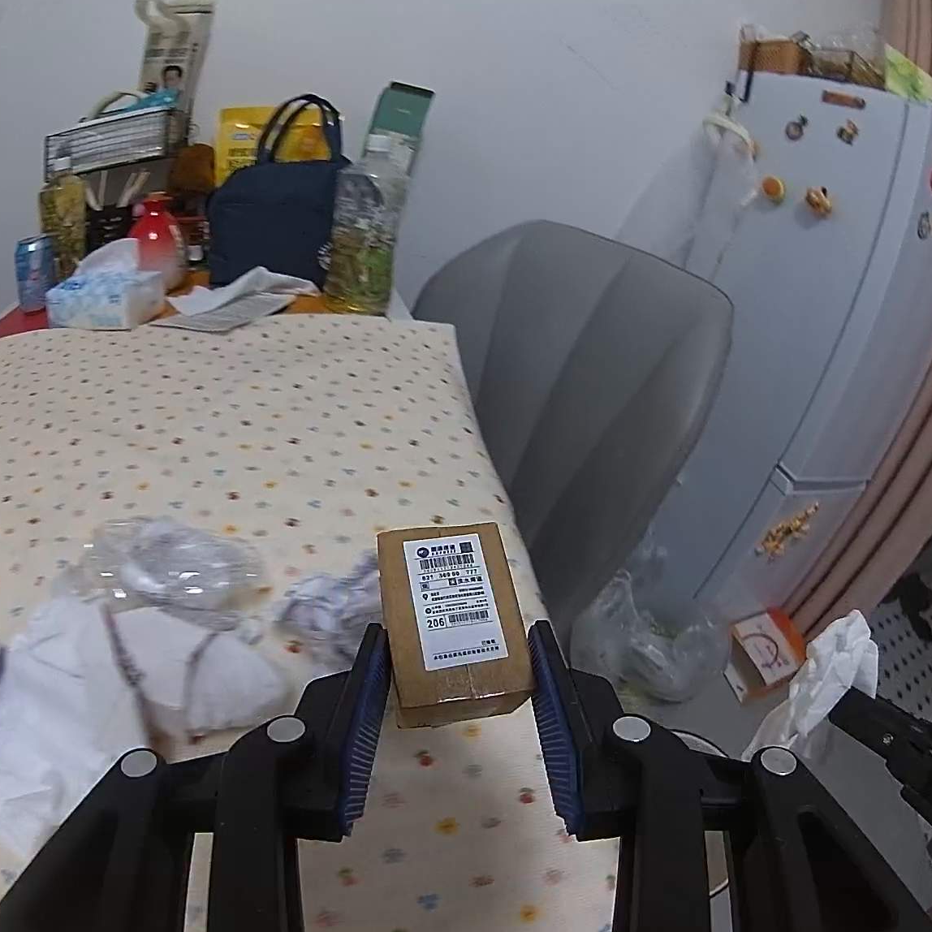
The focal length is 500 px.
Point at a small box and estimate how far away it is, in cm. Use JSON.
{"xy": [453, 619], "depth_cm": 11.5}
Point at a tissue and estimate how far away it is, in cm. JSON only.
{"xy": [105, 293], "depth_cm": 41.8}
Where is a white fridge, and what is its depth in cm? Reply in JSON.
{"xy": [841, 293], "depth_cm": 65.0}
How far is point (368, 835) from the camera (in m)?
0.162
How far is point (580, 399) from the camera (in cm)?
64.3
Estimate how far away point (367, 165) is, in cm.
47.4
